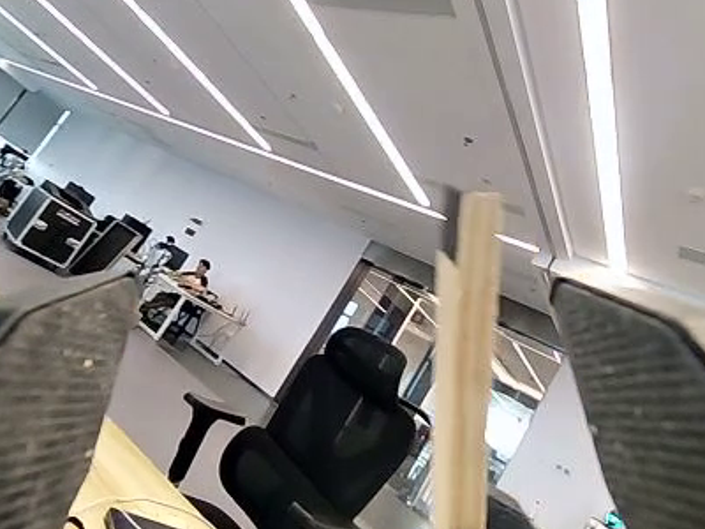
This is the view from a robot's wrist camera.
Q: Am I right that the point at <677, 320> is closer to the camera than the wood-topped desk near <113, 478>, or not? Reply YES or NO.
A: YES
